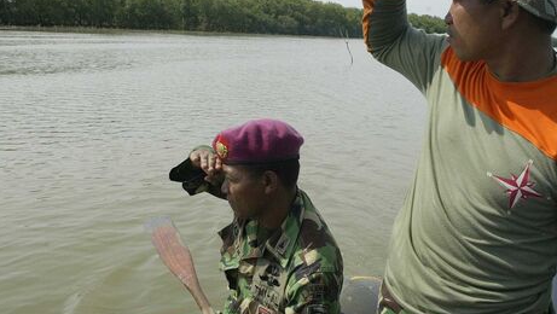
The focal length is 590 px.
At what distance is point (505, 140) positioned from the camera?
5.72 feet

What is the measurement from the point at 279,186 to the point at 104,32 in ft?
192

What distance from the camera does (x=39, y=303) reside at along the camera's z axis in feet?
14.5

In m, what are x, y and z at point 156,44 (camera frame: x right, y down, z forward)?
(-8.09, -7.48, 38.78)

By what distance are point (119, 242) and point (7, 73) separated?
1374 centimetres

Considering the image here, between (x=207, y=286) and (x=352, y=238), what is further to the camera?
(x=352, y=238)

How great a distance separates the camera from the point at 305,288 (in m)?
2.33

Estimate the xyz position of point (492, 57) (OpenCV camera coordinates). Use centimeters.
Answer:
(66, -31, 182)

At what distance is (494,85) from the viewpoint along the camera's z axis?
1.84 meters

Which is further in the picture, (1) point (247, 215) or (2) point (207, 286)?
(2) point (207, 286)

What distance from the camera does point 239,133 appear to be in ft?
8.34

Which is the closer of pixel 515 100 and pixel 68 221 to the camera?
pixel 515 100

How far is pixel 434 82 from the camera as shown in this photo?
212cm

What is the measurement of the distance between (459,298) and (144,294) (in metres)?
3.34

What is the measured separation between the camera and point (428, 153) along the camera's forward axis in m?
2.03

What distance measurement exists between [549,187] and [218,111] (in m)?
12.1

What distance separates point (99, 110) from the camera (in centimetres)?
1243

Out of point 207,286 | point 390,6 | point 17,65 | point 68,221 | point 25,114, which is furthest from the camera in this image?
point 17,65

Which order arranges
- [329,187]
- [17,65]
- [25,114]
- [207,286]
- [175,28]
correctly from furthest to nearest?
[175,28]
[17,65]
[25,114]
[329,187]
[207,286]

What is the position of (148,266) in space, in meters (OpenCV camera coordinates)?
(-1.13, 0.95, 5.15)

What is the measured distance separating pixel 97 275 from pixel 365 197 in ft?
12.6

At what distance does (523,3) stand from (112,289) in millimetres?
3947

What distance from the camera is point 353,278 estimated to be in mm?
3309
